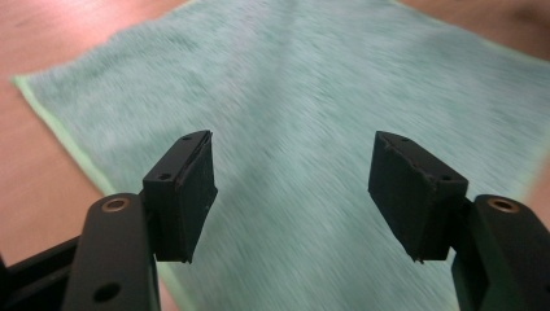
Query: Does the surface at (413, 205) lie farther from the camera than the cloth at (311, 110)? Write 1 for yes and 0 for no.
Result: 0
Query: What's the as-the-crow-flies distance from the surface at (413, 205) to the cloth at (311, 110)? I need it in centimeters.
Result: 9.6 centimeters
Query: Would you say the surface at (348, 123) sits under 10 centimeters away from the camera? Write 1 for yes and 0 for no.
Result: 0
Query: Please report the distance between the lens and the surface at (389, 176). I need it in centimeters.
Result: 8.8 centimeters
